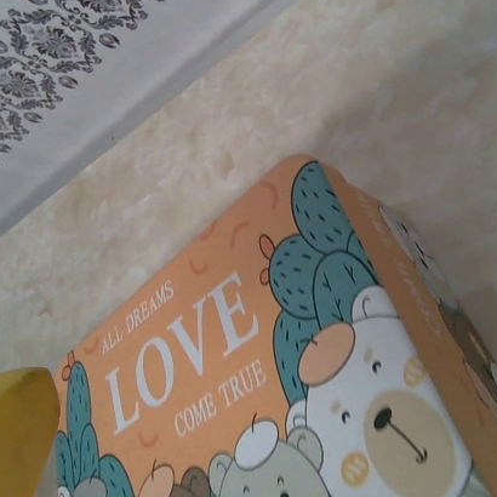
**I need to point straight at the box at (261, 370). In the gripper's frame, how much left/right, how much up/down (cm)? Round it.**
To center the box at (261, 370) on the tool axis, the gripper moves 1 cm to the left and 4 cm down.

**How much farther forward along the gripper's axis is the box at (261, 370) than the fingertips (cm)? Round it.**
The axial distance from the jaws to the box at (261, 370) is 4 cm.

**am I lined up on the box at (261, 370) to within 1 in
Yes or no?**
no

